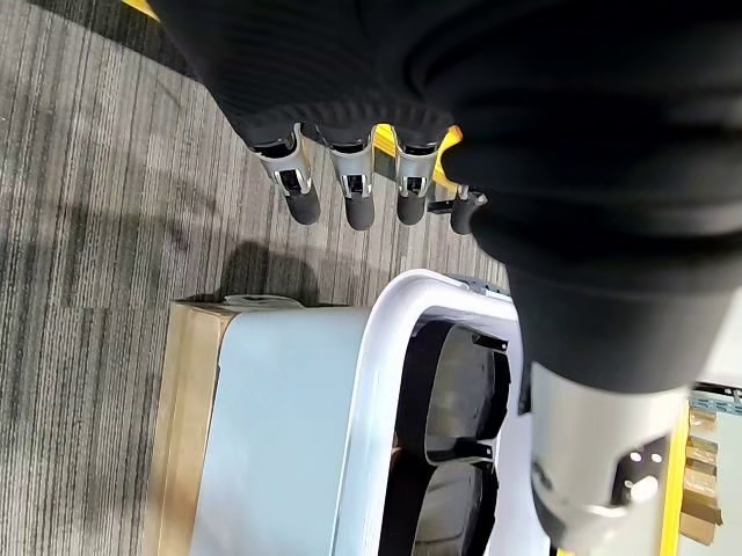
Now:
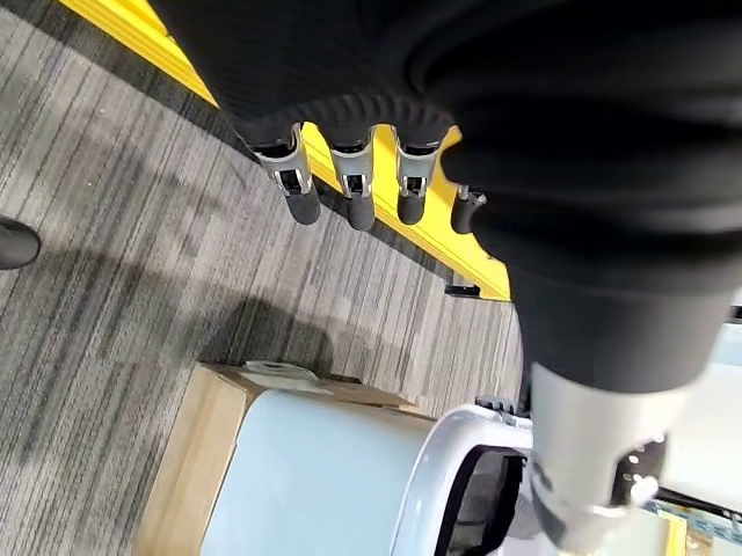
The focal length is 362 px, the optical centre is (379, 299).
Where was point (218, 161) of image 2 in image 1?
[142, 79]
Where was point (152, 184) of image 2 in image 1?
[73, 112]
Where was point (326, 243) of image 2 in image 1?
hidden
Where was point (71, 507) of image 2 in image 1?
[76, 453]
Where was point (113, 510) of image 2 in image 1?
[120, 451]
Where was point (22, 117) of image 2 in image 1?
out of view
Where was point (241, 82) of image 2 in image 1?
on the gripper
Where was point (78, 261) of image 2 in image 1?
[13, 206]
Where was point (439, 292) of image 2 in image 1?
hidden
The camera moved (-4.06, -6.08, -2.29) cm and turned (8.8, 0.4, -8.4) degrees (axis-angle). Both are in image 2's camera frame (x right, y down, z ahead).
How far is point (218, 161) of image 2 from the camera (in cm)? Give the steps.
Same point in image 1: (142, 79)
Lens distortion: small
Without the rotation = (142, 79) rotated by (-8.8, -0.4, 8.4) degrees = (186, 119)
Parallax in y = 119 - 161 = -42 px
Pixels from centre = 119 - 299 = -180 px
Depth = (focal length · move down - pixels from centre · move ahead) / parallax = (362 · (-6.08) - (-180) · (-2.29)) / (-42) = (-2200.96 - 412.2) / (-42) = -2613.16 / (-42) = 62.2 cm
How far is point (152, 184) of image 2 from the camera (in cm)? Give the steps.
Same point in image 1: (73, 112)
Lens distortion: small
Without the rotation = (73, 112) rotated by (-8.8, -0.4, 8.4) degrees = (115, 138)
Parallax in y = 138 - 184 = -46 px
Pixels from centre = 138 - 299 = -161 px
Depth = (focal length · move down - pixels from centre · move ahead) / parallax = (362 · (-6.08) - (-161) · (-2.29)) / (-46) = (-2200.96 - 368.69) / (-46) = -2569.65 / (-46) = 55.9 cm
